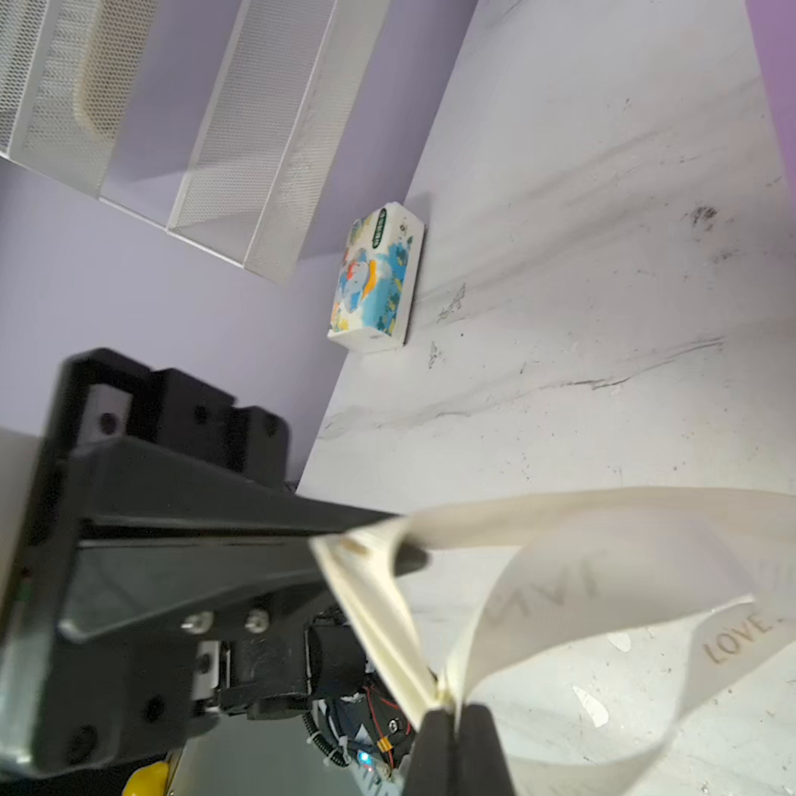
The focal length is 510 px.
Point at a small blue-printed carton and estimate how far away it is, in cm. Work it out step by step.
Pixel: (367, 317)
Endpoints: (341, 270), (413, 283)
Size in the image = sqrt((413 - 341)^2 + (283 - 270)^2) = 73 px
True size: about 8.3 cm
Depth = focal length * true size / size in the image = 510 * 8.3 / 73 = 58.0 cm
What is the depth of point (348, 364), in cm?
67.0
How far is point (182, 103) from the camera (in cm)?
51.8
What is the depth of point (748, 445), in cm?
30.5
